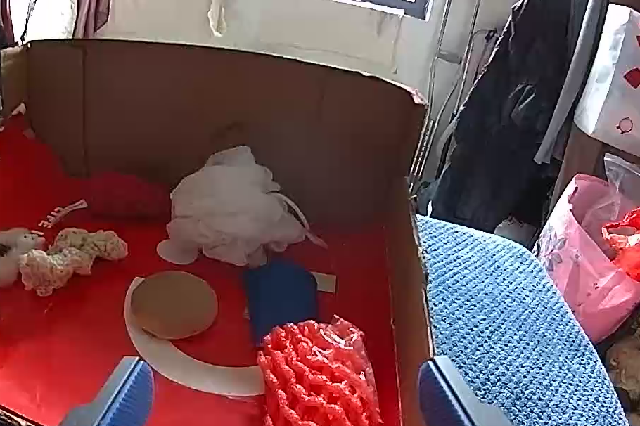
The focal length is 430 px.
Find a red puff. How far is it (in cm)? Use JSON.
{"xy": [323, 407], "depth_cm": 17.1}
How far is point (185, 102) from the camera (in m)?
0.332
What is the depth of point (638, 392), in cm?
62.8
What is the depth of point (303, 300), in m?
0.278
